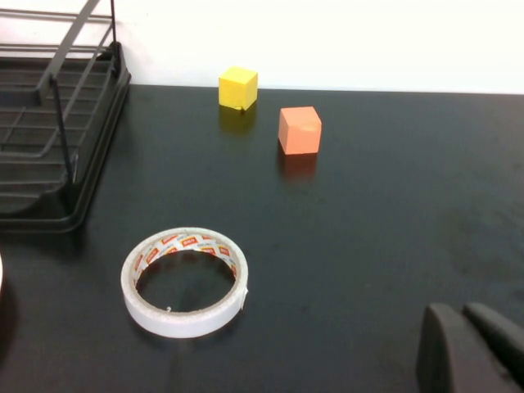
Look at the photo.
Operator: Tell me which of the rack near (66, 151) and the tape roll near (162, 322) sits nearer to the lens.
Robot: tape roll
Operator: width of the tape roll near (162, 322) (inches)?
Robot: 3.6
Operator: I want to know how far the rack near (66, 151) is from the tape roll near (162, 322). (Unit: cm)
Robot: 17.7
